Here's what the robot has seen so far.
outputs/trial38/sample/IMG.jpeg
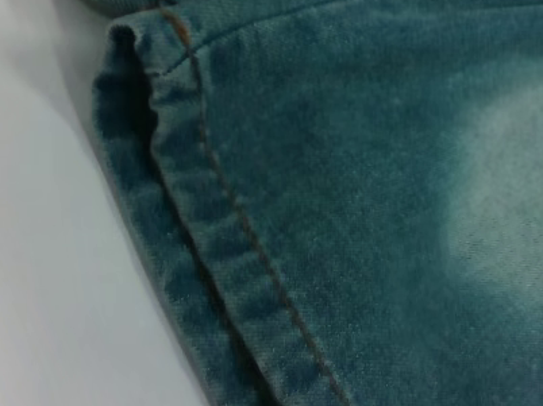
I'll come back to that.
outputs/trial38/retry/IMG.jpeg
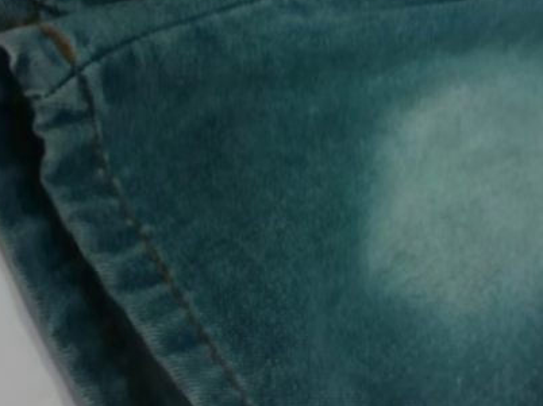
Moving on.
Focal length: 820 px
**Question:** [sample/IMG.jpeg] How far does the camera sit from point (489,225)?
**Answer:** Approximately 27.0 cm

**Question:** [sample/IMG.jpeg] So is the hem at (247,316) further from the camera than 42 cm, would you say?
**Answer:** No

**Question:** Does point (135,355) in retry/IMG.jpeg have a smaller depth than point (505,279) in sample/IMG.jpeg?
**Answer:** Yes

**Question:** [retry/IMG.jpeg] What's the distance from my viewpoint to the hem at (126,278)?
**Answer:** Approximately 19.8 cm

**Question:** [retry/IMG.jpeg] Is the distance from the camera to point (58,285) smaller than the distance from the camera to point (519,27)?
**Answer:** Yes

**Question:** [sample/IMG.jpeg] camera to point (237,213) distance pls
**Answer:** Approximately 21.9 cm

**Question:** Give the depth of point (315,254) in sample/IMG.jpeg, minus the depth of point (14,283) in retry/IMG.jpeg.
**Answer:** 3.8 cm

